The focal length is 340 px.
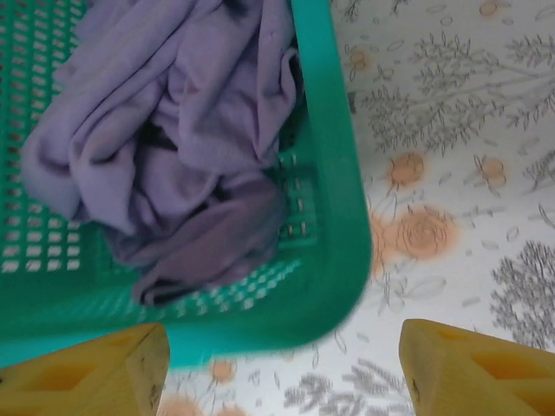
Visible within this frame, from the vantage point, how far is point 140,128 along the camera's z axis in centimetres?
21.6

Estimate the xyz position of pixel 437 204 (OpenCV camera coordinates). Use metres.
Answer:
(0.090, -0.002, 0.193)

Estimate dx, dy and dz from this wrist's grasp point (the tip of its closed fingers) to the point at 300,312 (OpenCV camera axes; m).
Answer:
(0.005, -0.003, 0.013)

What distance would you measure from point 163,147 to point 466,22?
0.671 feet

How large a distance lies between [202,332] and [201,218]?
0.099 meters

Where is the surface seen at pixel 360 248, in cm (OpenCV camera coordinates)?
(2.4, 1.2, 10.2)

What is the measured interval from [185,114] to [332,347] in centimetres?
16.0

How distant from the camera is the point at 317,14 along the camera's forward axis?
11.9cm

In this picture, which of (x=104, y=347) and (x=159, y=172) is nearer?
(x=104, y=347)

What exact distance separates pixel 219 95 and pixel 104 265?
0.167 meters

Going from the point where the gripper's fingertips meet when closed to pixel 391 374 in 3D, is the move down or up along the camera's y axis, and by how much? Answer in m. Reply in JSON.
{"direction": "down", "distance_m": 0.058}

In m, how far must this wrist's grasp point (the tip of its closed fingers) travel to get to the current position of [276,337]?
0.016

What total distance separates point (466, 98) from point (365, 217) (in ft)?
0.467

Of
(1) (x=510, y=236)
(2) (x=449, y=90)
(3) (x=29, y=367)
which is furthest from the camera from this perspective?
(2) (x=449, y=90)

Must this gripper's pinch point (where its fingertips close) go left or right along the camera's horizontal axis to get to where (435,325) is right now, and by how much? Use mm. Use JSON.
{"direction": "right", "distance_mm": 38}

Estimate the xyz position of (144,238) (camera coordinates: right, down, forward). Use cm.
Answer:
(-8.9, 2.0, 22.3)

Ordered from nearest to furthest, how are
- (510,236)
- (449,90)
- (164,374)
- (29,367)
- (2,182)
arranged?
(29,367) < (164,374) < (510,236) < (449,90) < (2,182)

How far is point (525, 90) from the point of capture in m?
0.186

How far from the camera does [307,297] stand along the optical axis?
107 mm

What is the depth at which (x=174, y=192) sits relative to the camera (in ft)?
0.700

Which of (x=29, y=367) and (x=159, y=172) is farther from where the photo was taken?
(x=159, y=172)

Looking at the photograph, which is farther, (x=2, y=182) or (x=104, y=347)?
(x=2, y=182)

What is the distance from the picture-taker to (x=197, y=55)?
0.643 ft

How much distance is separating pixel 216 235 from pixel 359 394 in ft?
0.401

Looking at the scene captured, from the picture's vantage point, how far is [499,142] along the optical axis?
7.34 inches

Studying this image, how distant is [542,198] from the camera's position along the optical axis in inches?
6.90

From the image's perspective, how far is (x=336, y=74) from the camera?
11.3 cm
